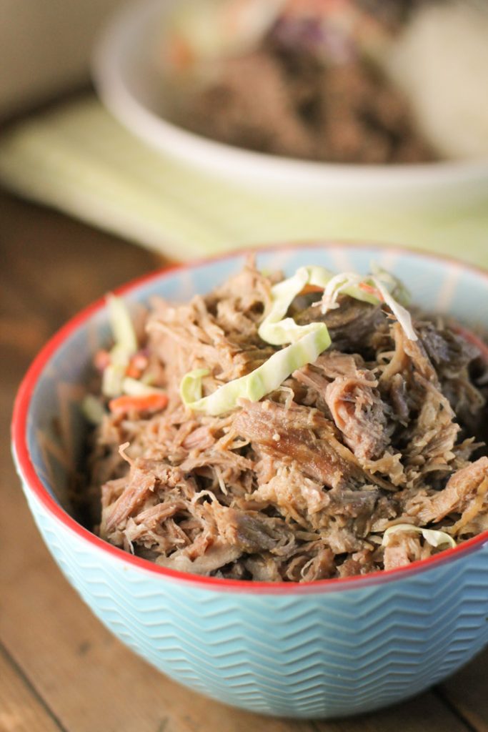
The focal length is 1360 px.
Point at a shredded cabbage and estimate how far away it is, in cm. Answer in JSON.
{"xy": [294, 334], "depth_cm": 35.6}
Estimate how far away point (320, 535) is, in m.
0.342
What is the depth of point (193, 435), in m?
0.360
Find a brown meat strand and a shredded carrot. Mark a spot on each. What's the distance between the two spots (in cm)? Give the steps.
Brown meat strand: at (298, 441), depth ≈ 34.2 cm
Shredded carrot: at (138, 403), depth ≈ 38.8 cm
Gap across the image ≈ 4.4 cm
Depth gap = 38.8 − 34.2 = 4.6 cm
Straight-line distance = √(gap across the image² + depth gap²) = √(4.4² + 4.6²) = 6.4 cm
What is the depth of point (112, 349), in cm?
42.5
